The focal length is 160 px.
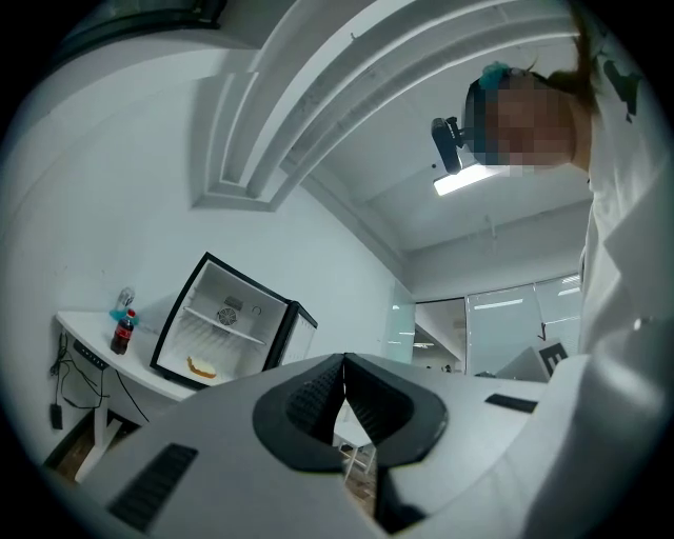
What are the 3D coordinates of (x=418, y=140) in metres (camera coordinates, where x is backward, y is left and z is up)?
(-1.274, -0.823, 1.387)

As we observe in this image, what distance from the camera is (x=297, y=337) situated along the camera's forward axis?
2.475ft

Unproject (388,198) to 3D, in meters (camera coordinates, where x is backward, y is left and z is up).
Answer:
(-2.125, -0.699, 1.081)

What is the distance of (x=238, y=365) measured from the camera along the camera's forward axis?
2.097 ft

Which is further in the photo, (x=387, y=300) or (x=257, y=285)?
(x=387, y=300)

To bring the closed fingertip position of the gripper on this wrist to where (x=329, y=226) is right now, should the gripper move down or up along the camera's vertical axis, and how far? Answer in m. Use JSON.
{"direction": "up", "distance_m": 0.576}

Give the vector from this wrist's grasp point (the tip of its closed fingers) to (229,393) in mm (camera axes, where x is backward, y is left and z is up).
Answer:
(58, 57, 0)

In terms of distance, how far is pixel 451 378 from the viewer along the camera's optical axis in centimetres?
6.1

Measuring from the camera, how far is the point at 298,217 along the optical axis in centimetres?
149.6

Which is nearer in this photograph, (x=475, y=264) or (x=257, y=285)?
(x=257, y=285)

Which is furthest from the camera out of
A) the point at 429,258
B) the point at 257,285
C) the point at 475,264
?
the point at 429,258

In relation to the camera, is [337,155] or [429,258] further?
[429,258]

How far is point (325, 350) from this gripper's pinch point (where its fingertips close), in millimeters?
1431

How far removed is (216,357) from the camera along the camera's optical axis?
57.9 cm

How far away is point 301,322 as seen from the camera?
775mm

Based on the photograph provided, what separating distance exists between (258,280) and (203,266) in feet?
2.094

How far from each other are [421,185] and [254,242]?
6.825 feet

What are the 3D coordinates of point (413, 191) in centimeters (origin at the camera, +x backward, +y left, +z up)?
(-190.7, -99.8, 111.4)

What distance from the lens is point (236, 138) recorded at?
0.752 metres

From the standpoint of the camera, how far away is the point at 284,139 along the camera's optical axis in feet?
2.421

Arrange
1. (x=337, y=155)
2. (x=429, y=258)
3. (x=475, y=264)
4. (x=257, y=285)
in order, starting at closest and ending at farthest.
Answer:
(x=257, y=285) < (x=337, y=155) < (x=475, y=264) < (x=429, y=258)

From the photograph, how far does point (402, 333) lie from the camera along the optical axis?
7.523 feet

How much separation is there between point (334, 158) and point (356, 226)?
944mm

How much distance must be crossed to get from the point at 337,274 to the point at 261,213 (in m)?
0.943

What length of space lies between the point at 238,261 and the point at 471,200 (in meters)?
2.777

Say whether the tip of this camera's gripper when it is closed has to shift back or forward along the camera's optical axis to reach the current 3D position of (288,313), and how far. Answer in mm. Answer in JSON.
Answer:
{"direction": "forward", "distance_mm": 546}

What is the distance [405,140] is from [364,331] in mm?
2163
